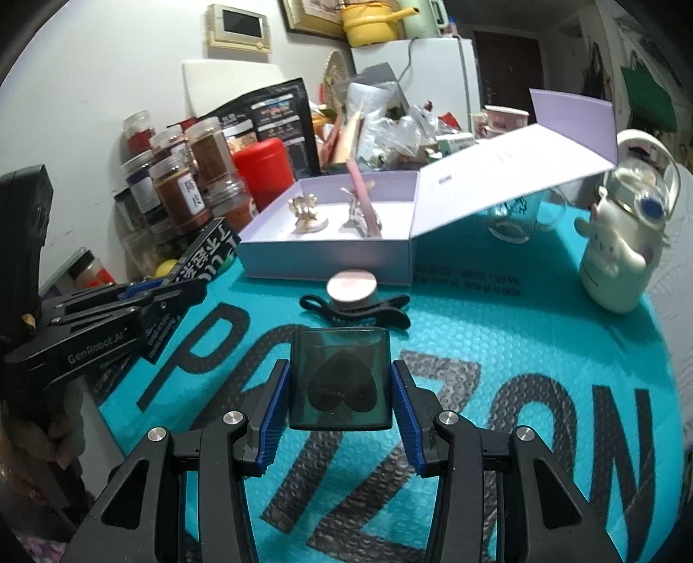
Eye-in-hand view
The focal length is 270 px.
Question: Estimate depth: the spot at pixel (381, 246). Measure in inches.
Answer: 10.1 in

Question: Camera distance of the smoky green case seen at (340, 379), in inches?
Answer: 4.0 in

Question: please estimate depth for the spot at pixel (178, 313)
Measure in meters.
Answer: 0.161 m

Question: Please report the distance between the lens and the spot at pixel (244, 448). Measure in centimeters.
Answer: 6.6 cm

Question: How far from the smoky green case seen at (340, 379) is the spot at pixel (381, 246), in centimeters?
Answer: 18.0 cm

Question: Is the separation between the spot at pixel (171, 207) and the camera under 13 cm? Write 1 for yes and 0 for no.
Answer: 0

